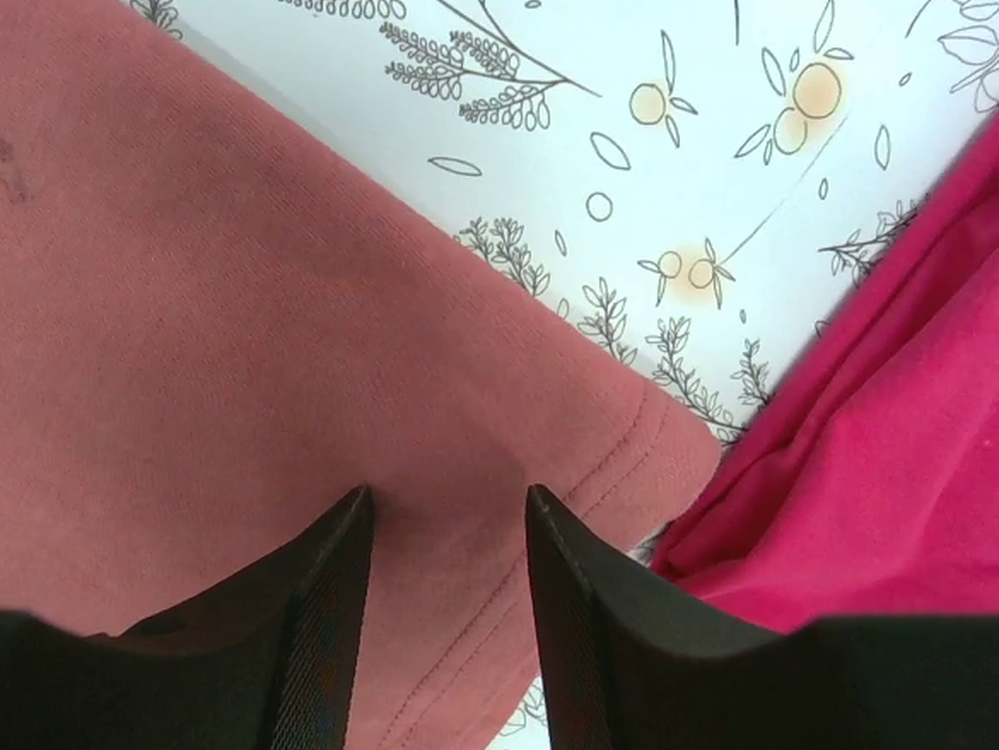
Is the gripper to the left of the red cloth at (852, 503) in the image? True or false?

true

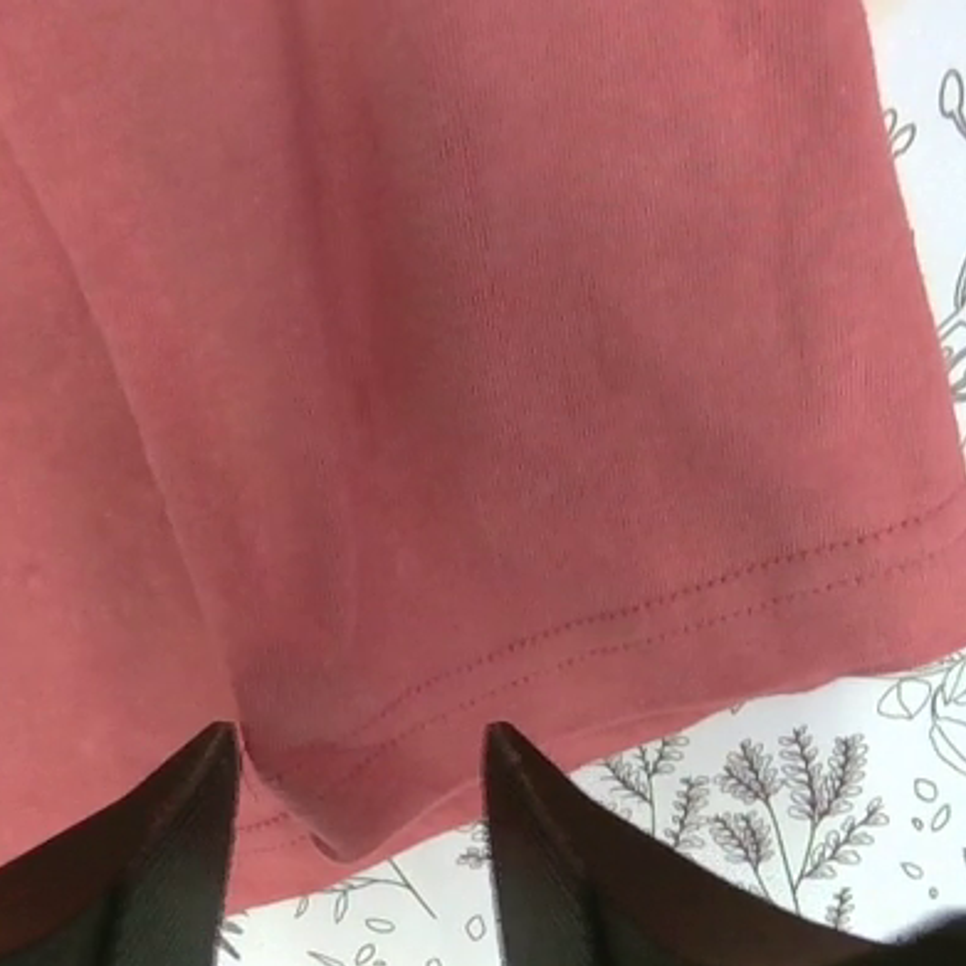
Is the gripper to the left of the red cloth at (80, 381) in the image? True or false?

false

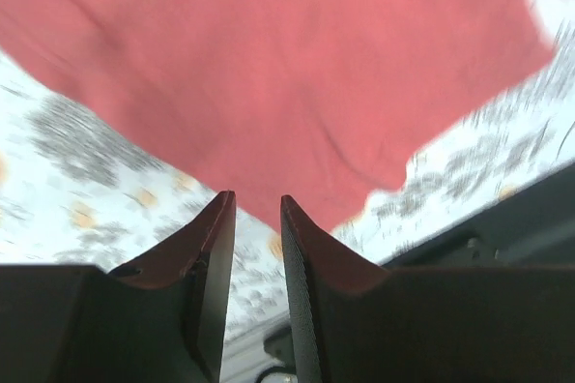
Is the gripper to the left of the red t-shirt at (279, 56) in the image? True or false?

true

